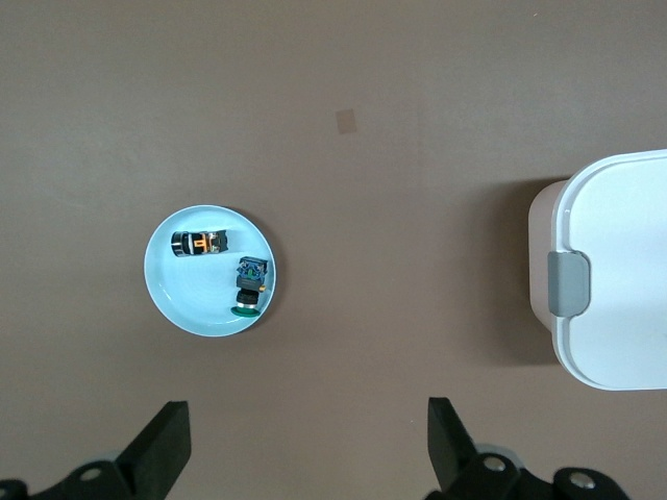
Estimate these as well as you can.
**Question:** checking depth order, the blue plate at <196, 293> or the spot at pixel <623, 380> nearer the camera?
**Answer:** the spot at pixel <623, 380>

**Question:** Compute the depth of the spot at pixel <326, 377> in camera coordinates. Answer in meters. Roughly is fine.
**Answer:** approximately 0.59 meters

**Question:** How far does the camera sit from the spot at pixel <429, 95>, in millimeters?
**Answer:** approximately 517 millimeters

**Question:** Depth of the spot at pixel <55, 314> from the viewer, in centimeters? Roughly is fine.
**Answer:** approximately 60 centimeters

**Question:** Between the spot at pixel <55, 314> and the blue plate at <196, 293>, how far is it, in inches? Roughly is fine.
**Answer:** approximately 9 inches

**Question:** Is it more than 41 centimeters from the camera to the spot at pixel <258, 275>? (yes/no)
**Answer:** yes

